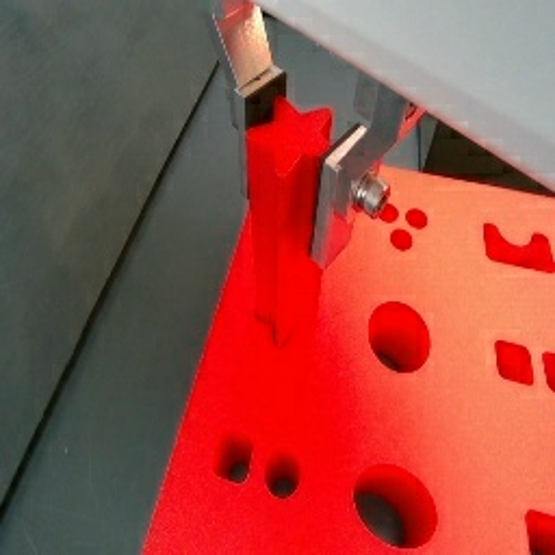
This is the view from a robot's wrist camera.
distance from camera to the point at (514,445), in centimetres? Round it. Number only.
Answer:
17
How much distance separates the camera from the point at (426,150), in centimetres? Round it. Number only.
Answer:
33
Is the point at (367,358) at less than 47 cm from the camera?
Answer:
Yes.
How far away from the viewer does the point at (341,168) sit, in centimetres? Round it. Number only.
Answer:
11
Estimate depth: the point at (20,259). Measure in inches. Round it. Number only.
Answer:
9
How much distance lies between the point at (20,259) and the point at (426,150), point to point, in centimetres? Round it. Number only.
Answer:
35
